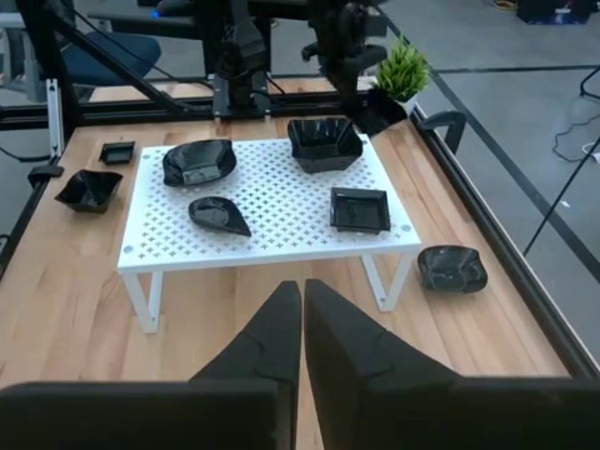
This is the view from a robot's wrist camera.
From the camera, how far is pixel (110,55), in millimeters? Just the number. 743
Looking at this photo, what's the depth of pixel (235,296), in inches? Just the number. 21.1
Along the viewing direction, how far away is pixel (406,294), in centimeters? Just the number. 55.7
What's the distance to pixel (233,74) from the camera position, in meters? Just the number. 0.809
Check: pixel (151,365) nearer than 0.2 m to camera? no
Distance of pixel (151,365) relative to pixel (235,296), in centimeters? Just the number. 13.5
